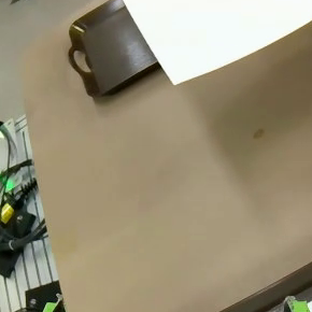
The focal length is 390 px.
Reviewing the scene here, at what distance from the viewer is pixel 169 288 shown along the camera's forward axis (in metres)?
0.47

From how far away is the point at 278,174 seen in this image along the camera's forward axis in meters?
0.49

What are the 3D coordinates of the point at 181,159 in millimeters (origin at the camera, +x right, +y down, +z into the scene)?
(37, 5, 566)

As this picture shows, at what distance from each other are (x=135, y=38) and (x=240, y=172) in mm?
379

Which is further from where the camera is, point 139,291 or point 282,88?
point 282,88

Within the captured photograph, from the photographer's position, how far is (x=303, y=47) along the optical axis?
583mm

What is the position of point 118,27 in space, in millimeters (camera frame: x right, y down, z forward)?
(-80, -273, 796)

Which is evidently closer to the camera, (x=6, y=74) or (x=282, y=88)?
(x=282, y=88)

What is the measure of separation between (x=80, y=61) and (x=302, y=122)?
1.499 feet

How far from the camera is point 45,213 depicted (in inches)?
24.54

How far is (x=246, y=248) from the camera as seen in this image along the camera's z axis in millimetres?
458

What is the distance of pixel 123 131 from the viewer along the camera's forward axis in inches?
25.35

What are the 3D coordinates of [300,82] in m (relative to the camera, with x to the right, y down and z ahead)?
(0.215, -0.114, 0.552)

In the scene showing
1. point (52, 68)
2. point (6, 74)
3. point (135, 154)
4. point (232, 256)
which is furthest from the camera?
point (6, 74)

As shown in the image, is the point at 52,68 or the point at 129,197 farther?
the point at 52,68

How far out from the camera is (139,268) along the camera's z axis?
50.3 centimetres

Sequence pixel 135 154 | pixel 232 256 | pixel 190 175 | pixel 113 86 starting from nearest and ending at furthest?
pixel 232 256, pixel 190 175, pixel 135 154, pixel 113 86

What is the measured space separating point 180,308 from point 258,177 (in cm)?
19.8

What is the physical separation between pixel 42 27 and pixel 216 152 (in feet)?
8.67

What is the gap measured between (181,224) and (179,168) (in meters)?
0.09

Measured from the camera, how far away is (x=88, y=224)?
0.57 meters

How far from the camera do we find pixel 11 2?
3.44 meters

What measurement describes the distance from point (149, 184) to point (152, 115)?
5.01 inches
